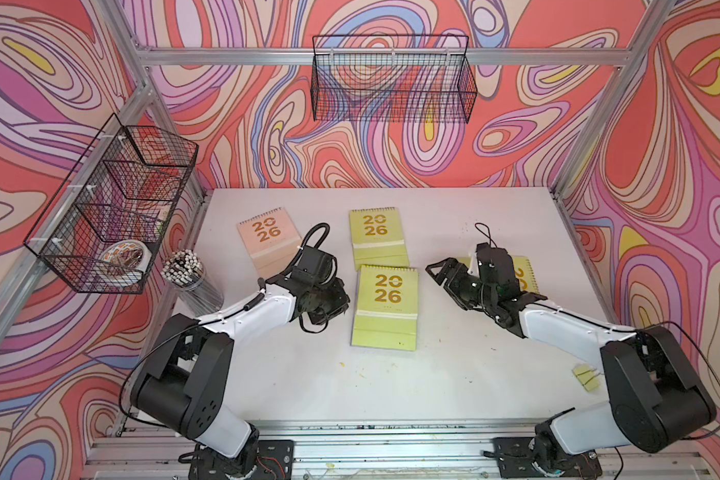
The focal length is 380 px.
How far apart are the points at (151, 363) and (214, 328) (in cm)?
8.0
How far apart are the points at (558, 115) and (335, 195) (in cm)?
70.6
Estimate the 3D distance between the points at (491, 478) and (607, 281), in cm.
62.1
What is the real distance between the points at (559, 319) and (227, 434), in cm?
54.5
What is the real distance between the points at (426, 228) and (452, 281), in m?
0.349
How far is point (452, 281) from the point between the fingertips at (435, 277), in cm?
11.1
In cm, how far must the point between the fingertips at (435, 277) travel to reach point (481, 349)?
20.1
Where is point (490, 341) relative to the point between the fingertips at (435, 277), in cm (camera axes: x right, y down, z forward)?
13.3, 15.3, -0.2
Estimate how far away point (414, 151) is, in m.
1.160
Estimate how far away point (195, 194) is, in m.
1.229
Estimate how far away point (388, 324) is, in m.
0.912
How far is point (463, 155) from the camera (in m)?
1.163
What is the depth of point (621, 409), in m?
0.465
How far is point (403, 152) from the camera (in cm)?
116.2
